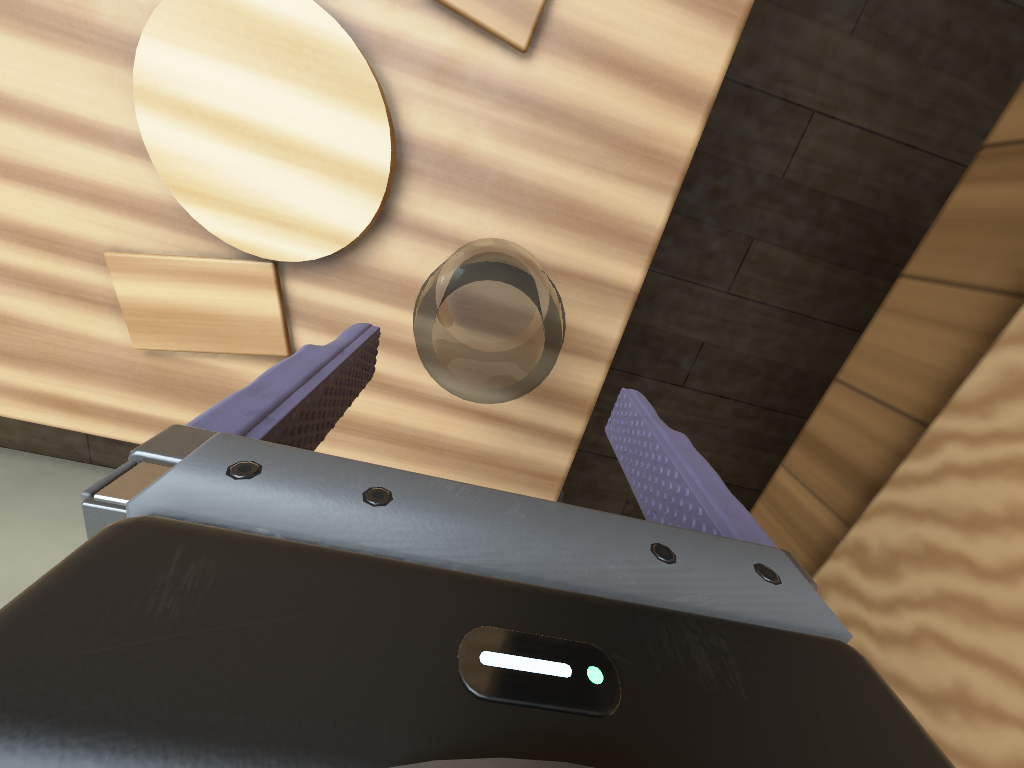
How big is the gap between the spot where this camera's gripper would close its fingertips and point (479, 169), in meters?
0.199

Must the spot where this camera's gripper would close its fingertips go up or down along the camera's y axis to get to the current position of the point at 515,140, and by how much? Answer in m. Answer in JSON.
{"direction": "up", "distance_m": 0.177}

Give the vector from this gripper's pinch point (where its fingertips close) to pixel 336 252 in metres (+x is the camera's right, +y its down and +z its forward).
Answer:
(-0.132, -0.103, 0.134)

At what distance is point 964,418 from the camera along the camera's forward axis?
0.369 m

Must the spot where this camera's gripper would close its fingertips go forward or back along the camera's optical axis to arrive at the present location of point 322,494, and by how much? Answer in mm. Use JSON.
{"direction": "back", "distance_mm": 123}

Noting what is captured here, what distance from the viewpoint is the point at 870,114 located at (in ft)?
3.005

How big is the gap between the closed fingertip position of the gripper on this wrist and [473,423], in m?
0.209

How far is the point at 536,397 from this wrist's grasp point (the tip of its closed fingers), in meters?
0.196

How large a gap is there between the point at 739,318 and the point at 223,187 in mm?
1153

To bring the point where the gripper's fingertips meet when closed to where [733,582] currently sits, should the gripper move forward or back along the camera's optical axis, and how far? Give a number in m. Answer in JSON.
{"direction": "back", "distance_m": 0.116}

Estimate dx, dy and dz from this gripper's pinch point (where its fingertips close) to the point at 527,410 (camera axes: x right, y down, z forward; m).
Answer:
(0.021, 0.026, 0.199)

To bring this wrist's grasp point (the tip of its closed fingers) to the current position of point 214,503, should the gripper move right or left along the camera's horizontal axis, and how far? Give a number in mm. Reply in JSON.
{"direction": "left", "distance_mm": 35}

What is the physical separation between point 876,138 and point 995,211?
74.5 cm

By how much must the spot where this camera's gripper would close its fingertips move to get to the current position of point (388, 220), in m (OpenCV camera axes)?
(-0.090, -0.126, 0.130)

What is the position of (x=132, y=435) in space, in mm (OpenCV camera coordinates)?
(-361, 49, 385)

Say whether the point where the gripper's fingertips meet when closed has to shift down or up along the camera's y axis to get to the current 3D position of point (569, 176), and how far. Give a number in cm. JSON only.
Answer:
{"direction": "up", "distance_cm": 15.6}

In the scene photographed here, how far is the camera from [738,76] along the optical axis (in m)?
0.882

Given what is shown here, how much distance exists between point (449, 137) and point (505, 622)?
1.065 feet

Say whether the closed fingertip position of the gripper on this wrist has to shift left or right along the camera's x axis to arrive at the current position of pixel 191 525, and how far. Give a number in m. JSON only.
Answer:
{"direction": "left", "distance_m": 0.035}

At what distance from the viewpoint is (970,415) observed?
0.365 metres
